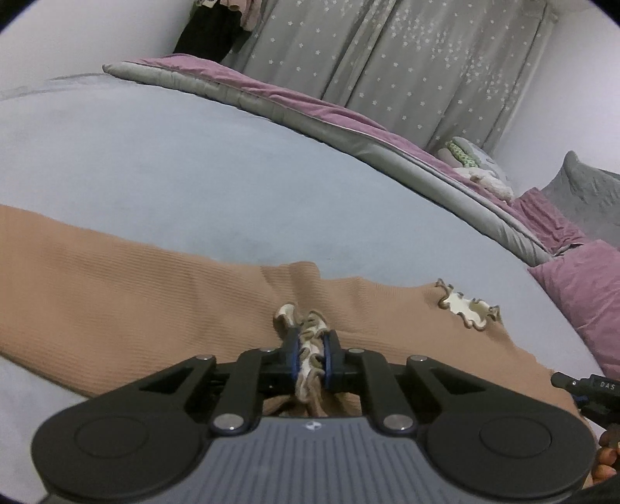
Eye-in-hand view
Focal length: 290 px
What's the z-distance of the spot at (251,74) from the camera? Answer in a sentence.
=> Its depth is about 185.9 centimetres.
From the camera's point of view, how much farther is the spot at (355,252) than the spot at (175,224)? Tell me briefly.
=> Roughly 9.3 centimetres farther from the camera.
Estimate the distance between the camera and the spot at (549,276). Tell me briefly.
=> 67.3 centimetres or so.
Find the distance between the spot at (471,337) and the camera. Answer in a sentence.
=> I'd say 25.6 centimetres.
depth of the spot at (281,306)
Tell me briefly.
=> Looks like 18.1 centimetres.
If you measured straight from the spot at (260,275) to the spot at (281,306) with a ruler, what would you get? Tell me briefly.
=> Approximately 2.9 centimetres.
Distance of the spot at (260,275) from the lens? Answer in a sentence.
=> Its depth is about 19.6 centimetres.
